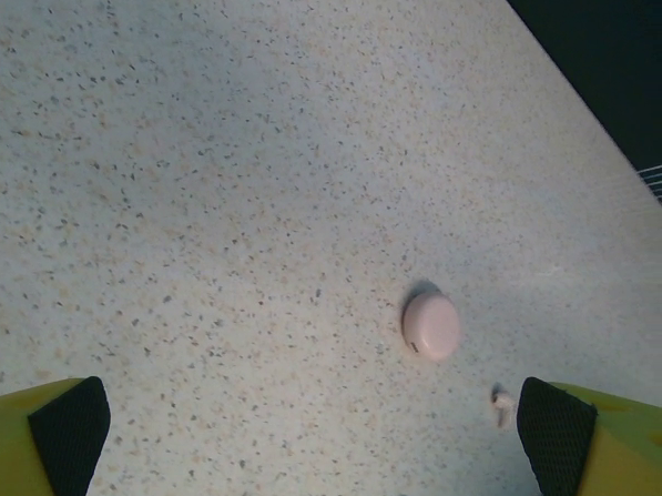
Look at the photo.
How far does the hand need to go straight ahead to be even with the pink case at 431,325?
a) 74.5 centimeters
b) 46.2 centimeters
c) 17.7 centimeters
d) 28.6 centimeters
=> c) 17.7 centimeters
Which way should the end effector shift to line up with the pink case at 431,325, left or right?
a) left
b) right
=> b) right
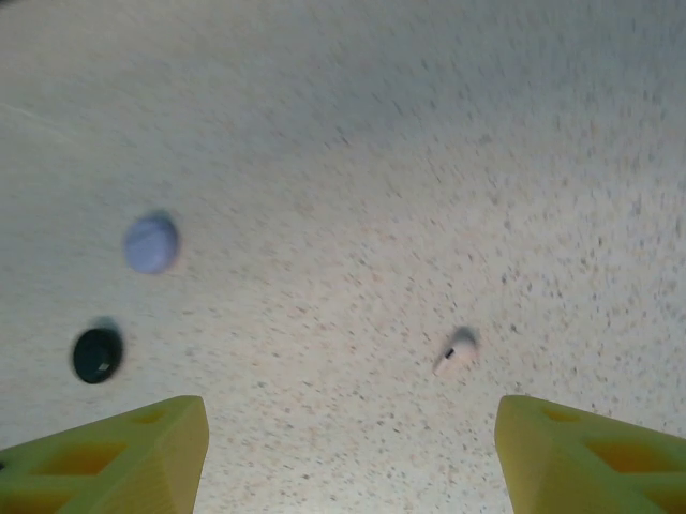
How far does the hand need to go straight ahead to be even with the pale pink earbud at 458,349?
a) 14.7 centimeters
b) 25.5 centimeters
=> a) 14.7 centimeters
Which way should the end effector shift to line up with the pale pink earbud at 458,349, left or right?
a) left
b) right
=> b) right
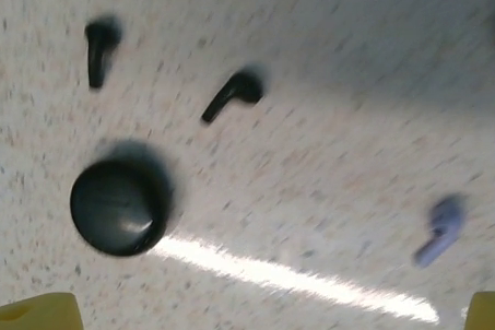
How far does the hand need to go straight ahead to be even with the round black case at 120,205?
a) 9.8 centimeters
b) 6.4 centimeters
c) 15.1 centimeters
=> a) 9.8 centimeters
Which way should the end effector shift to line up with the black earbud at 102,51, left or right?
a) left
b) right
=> a) left
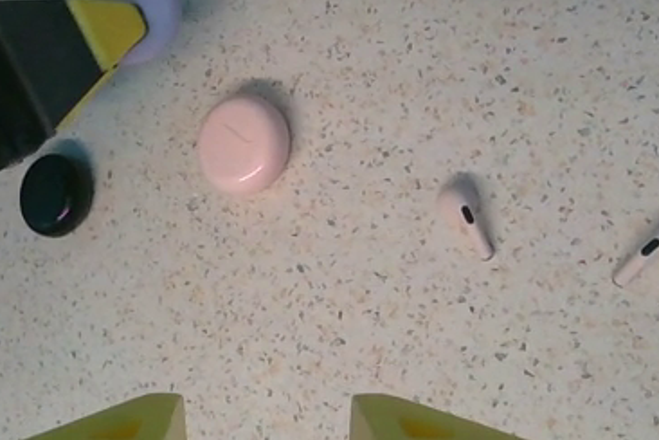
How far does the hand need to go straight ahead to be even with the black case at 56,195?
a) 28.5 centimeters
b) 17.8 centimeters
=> a) 28.5 centimeters
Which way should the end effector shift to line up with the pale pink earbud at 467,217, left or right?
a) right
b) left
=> a) right
